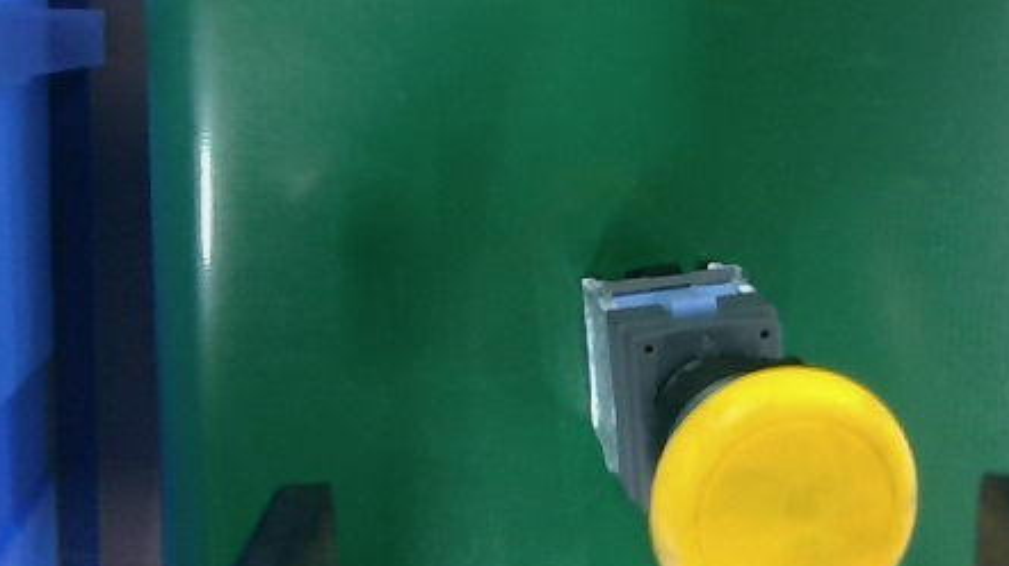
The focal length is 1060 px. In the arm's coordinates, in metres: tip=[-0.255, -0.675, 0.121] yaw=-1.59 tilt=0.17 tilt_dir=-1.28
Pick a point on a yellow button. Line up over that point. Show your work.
Yellow button: pixel (781, 498)
Going straight down, the gripper lands at: (647, 509)
Gap right in the image ≈ 0.018 m
Gap up in the image ≈ 0.004 m
Image right, in the arm's axes = (cos(yaw), sin(yaw)) = (cos(-1.59), sin(-1.59)) = (-0.019, -1.000)
Image up, in the arm's axes = (-sin(yaw), cos(yaw)) = (1.000, -0.019)
Move = gap right × image right + gap up × image up = 0.018 × (-0.019, -1.000) + 0.004 × (1.000, -0.019) = (0.004, -0.018) m
New position = tip + move = (-0.255, -0.675) + (0.004, -0.018) = (-0.251, -0.693) m
Distance to move = √(0.004² + (-0.018)²) = 0.018 m
Lined up already (within 0.02 m)? 0.018 < 0.02, so yes
